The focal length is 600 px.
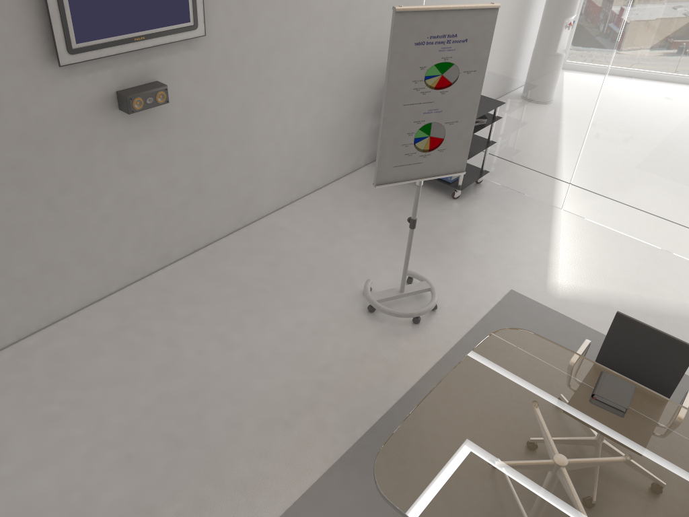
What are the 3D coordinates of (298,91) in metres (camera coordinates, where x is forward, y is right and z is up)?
(4.93, -0.38, 1.38)

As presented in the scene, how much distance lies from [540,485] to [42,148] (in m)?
3.14

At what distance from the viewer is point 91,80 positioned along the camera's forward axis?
3.49 metres

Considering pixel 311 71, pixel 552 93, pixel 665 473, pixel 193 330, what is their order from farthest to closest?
pixel 552 93
pixel 311 71
pixel 193 330
pixel 665 473

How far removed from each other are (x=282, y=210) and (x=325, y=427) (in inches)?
95.4

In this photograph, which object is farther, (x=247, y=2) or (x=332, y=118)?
(x=332, y=118)

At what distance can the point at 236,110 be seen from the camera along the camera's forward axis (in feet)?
14.7

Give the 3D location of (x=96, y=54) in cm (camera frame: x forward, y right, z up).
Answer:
(339, -141, 116)

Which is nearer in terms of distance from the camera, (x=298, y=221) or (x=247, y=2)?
(x=247, y=2)

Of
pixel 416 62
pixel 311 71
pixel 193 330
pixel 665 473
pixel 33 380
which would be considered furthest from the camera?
pixel 311 71

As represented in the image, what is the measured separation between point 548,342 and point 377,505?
48.2 inches

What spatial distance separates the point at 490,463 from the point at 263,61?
331 centimetres

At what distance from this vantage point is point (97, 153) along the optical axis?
372 cm

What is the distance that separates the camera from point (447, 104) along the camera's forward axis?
141 inches

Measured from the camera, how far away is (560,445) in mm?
2581

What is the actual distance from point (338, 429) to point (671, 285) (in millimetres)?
3135

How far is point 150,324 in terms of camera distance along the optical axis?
160 inches

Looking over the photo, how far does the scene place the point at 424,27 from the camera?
127 inches

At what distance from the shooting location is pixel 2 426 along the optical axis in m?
3.31

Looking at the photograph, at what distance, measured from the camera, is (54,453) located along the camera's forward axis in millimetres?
3198

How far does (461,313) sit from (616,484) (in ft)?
6.65

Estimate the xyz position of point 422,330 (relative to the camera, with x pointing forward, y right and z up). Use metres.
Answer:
(4.20, 0.55, -0.51)

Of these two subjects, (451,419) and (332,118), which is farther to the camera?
(332,118)
